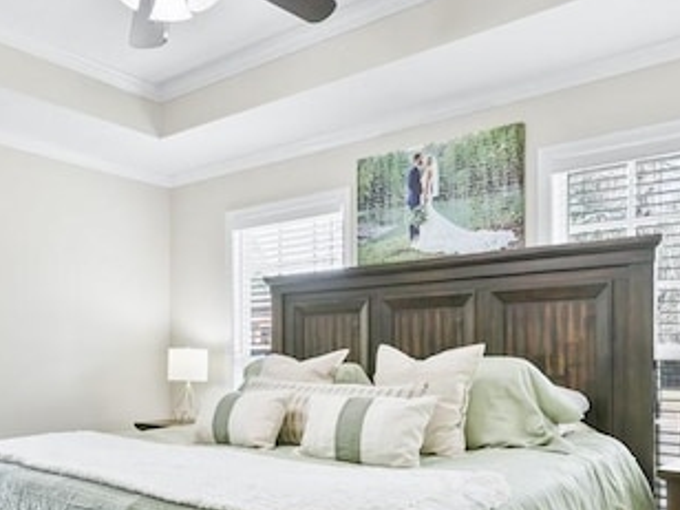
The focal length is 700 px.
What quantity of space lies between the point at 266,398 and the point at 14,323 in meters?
2.03

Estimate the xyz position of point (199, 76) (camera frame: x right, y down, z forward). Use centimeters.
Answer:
(-81, -100, 403)

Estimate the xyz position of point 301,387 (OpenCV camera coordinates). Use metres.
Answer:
(-0.17, 0.57, 2.94)

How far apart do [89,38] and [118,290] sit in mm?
1730

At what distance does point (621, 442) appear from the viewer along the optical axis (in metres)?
3.02

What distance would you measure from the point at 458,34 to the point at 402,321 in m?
1.41

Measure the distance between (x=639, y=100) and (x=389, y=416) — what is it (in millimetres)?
1963

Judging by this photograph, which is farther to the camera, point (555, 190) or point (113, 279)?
point (113, 279)

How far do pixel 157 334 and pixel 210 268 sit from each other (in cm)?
63

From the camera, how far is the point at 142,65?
154 inches

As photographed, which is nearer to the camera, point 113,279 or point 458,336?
point 458,336

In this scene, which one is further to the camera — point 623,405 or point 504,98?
point 504,98

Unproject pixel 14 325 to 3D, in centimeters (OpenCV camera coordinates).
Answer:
(-195, 42, 398)

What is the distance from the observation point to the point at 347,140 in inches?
169

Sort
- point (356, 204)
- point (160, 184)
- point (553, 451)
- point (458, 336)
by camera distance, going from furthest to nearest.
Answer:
point (160, 184)
point (356, 204)
point (458, 336)
point (553, 451)

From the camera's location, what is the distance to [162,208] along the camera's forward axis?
200 inches

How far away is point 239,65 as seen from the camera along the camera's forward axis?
12.7ft

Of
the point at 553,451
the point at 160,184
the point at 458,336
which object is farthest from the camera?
the point at 160,184

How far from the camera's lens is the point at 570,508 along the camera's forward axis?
7.05 ft

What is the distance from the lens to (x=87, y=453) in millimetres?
2169

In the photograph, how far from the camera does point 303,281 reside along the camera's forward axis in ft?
13.5

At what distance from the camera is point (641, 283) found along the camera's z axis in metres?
3.10

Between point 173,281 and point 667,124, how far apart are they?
10.7 feet
